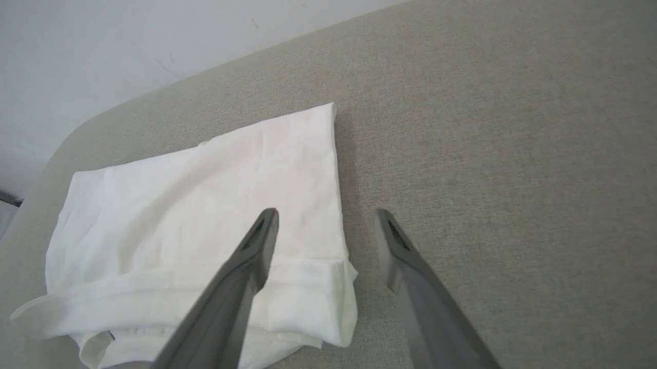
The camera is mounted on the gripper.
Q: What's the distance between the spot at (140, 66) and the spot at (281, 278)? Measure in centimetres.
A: 69.1 centimetres
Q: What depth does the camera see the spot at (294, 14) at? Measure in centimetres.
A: 48.8 centimetres
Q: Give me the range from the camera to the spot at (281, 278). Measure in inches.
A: 6.6 inches
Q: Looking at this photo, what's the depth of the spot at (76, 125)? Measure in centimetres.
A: 78.1 centimetres
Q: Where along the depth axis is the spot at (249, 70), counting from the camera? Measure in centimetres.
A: 36.5 centimetres
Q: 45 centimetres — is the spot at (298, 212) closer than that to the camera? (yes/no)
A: Yes
